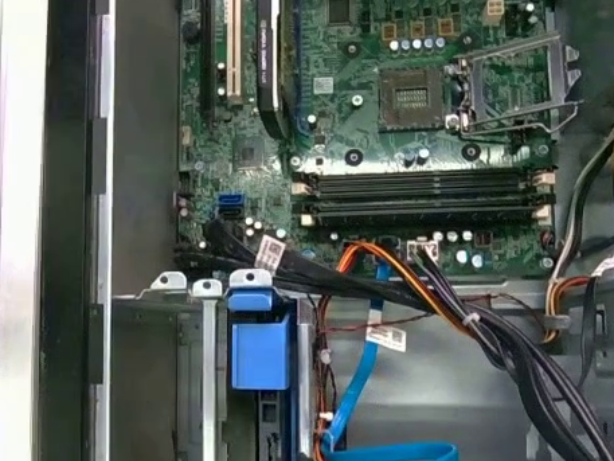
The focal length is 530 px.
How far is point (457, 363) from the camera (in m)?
0.357
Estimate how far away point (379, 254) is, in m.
0.310
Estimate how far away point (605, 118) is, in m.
0.325
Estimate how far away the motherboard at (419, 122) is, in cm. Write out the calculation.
Real size ~ 25.1 cm
Edges: (181, 117), (562, 126)
Size in pixels = sqrt((562 - 181)**2 + (126 - 117)**2) = 381 px
Depth = focal length * real size / size in pixels = 530 * 25.1 / 381 = 34.9 cm
